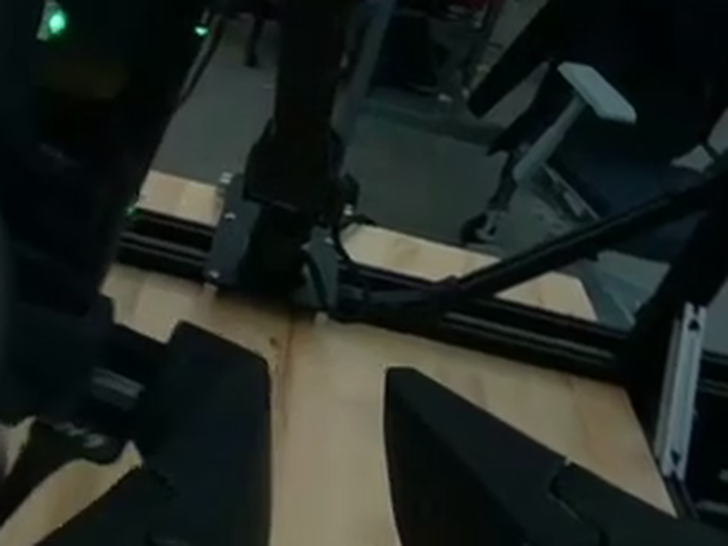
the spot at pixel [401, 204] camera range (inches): 114
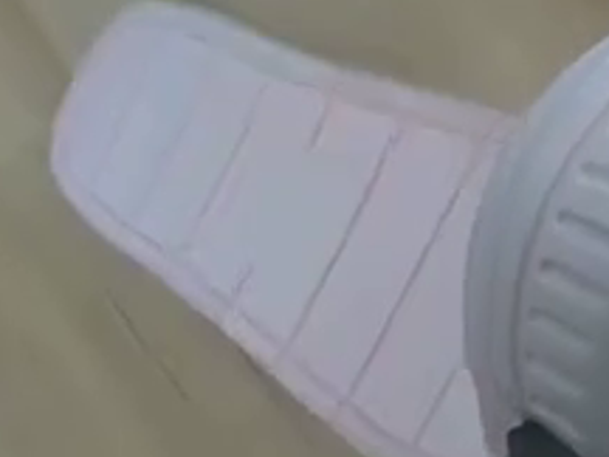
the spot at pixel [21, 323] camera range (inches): 14
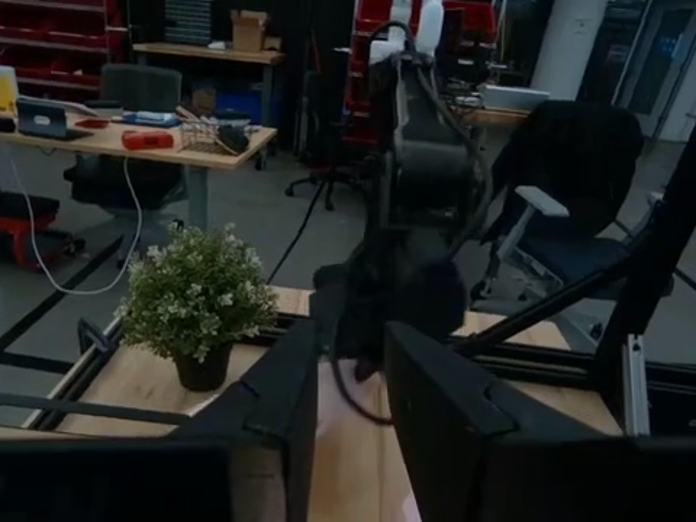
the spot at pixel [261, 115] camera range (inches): 187
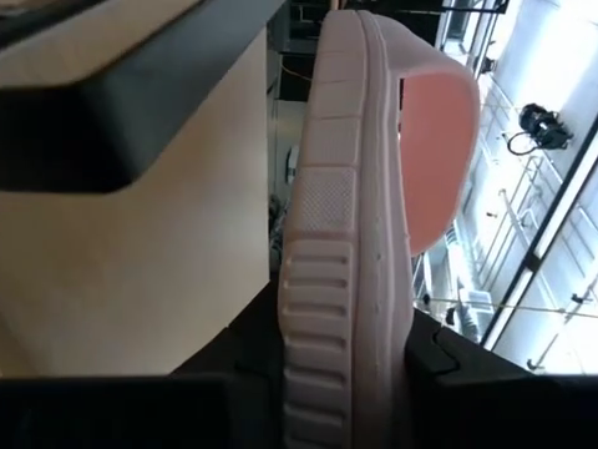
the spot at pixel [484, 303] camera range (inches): 181
